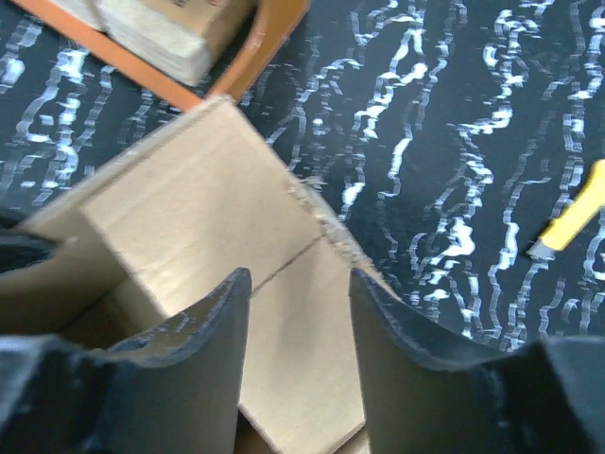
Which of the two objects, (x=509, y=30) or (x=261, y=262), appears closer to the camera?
(x=261, y=262)

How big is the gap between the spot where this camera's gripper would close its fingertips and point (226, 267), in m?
0.051

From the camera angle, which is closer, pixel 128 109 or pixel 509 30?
pixel 128 109

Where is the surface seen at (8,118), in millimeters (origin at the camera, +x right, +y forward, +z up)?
(-301, 369, 113)

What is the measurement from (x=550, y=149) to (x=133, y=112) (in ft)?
1.494

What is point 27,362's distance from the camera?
3.4cm

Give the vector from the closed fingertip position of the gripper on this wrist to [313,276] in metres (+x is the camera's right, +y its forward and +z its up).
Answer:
(0.005, 0.038, -0.004)

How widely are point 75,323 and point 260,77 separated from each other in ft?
1.006

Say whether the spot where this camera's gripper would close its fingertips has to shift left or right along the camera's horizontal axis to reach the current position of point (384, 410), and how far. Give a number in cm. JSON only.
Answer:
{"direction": "right", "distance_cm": 2.1}

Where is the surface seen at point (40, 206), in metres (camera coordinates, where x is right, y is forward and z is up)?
(-0.262, 0.360, 0.024)

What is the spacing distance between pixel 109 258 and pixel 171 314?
123 millimetres

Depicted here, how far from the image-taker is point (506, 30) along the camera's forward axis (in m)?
0.429

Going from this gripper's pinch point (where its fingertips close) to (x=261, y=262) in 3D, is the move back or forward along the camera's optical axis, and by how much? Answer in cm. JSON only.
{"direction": "forward", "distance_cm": 3.6}

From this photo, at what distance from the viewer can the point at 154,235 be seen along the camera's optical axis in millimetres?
183

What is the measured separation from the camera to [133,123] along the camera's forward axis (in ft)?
1.242

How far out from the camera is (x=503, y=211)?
0.397 metres

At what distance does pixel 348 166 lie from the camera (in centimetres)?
39.0

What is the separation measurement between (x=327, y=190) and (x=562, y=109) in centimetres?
29.2

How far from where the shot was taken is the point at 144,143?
18.9cm

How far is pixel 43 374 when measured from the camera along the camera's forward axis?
36 millimetres

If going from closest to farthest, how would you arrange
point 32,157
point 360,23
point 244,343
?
point 244,343 < point 32,157 < point 360,23

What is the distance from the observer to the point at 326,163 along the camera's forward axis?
38.9 centimetres

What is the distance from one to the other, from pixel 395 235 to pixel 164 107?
27.5cm

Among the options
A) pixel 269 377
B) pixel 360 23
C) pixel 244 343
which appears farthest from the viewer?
pixel 360 23

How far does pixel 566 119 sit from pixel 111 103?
50.1 centimetres

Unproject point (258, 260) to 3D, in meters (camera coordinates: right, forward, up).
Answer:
(-0.024, 0.185, -0.015)
